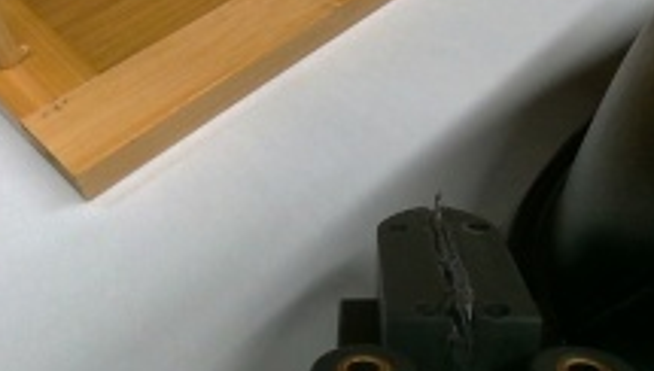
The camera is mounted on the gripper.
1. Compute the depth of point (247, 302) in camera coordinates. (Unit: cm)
13.3 cm.
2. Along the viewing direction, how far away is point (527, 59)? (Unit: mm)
173 mm.
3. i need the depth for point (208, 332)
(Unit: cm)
13.0 cm.
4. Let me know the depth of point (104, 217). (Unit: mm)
143 mm.
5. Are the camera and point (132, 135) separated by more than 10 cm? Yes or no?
Yes.
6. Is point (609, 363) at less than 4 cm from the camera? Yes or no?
No.
